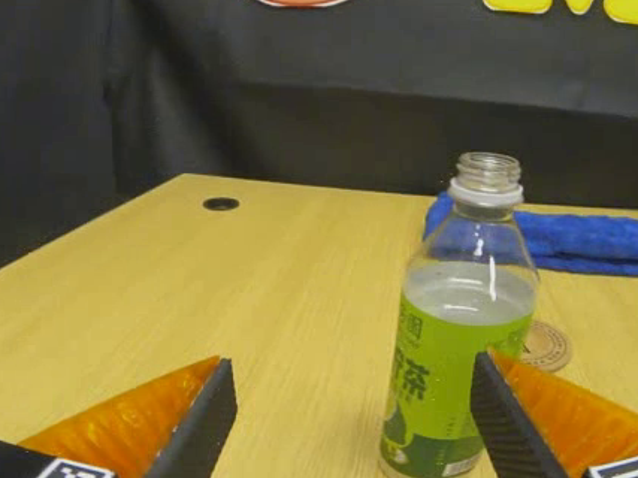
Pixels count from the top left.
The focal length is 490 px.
> Depth check: is the spot at (381, 54) in front of the spot at (465, 202) from the camera's point of view?
A) No
B) Yes
A
> how about the spot at (290, 247), is it farther than 40 centimeters from the camera
A) Yes
B) No
A
> Between the spot at (242, 342) and the spot at (307, 283), which is nearer the lens?
A) the spot at (307, 283)
B) the spot at (242, 342)
B
> What's the as-the-crow-flies distance from the spot at (242, 342) to the spot at (465, 202)?
A) 11.1 centimeters
B) 24.5 centimeters
B
> Judging from the image, how far is the spot at (307, 283) from the spot at (381, 54)?
A) 77.1 centimeters
B) 42.8 centimeters
B
> How far does the spot at (360, 295) lie from the point of view of this shot?
A) 43.6 centimeters
B) 20.1 centimeters
A
